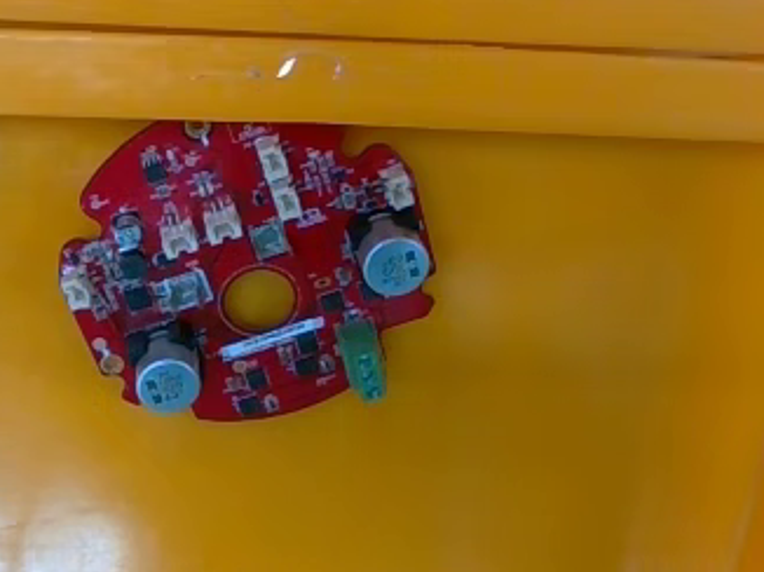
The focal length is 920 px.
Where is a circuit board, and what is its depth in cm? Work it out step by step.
Pixel: (174, 223)
Opposite edges: (62, 271), (427, 271)
Span in pixels = 427 − 62 = 365 px
Real span ≈ 8.9 cm
Depth = focal length × real span ÷ span in pixels = 920 × 8.9 ÷ 365 = 22.4 cm
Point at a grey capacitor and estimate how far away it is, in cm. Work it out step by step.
Pixel: (390, 259)
Opposite edges: (363, 242), (422, 280)
Span in pixels = √((422 − 363)² + (280 − 242)²) = 70 px
Real span ≈ 1.7 cm
Depth = focal length × real span ÷ span in pixels = 920 × 1.7 ÷ 70 = 22.3 cm
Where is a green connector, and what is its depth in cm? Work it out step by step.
Pixel: (359, 348)
Opposite edges: (353, 322), (372, 400)
Span in pixels = √((372 − 353)² + (400 − 322)²) = 80 px
Real span ≈ 2.0 cm
Depth = focal length × real span ÷ span in pixels = 920 × 2.0 ÷ 80 = 23.0 cm
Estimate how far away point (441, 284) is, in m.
0.248
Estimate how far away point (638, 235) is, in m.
0.246
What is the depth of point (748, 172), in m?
0.242
